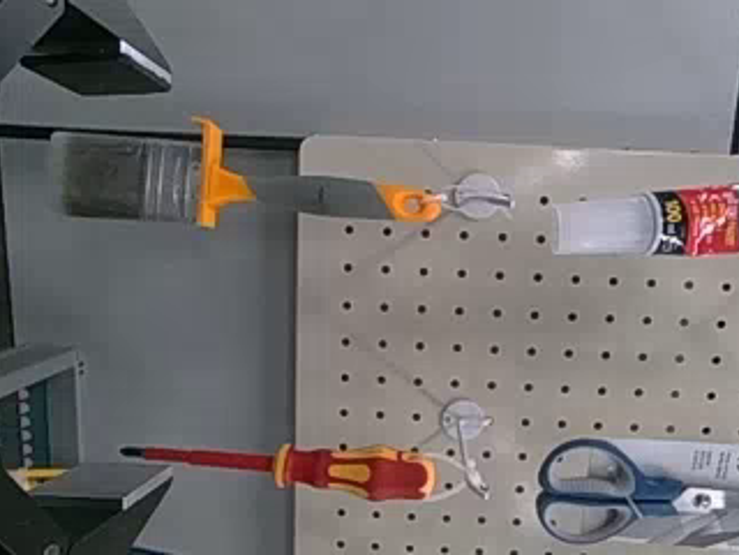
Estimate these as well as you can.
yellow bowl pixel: not found
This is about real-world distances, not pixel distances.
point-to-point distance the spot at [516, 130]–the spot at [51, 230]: 0.391 meters
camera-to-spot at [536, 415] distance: 0.382 meters
